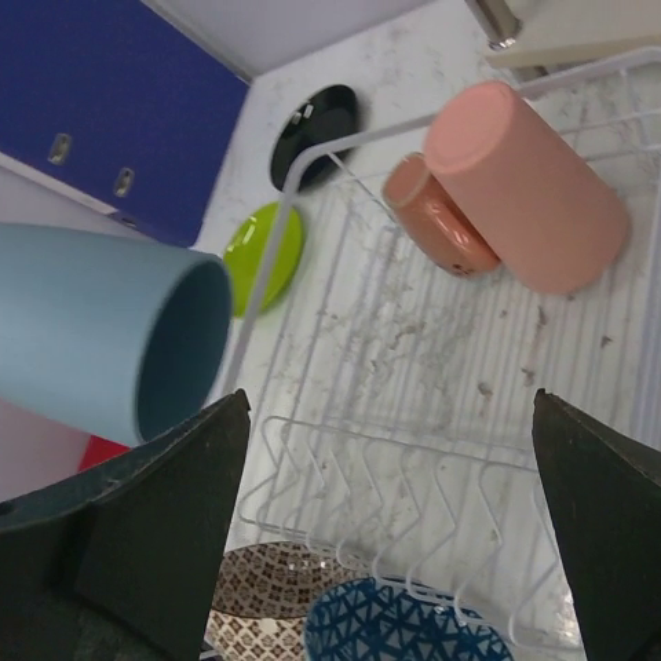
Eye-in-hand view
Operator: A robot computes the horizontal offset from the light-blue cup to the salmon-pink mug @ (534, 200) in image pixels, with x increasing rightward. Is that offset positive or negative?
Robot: Positive.
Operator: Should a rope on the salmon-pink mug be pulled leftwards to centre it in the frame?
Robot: Yes.
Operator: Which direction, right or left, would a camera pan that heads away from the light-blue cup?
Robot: Right.
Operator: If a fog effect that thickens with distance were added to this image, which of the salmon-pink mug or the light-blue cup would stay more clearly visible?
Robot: The light-blue cup.
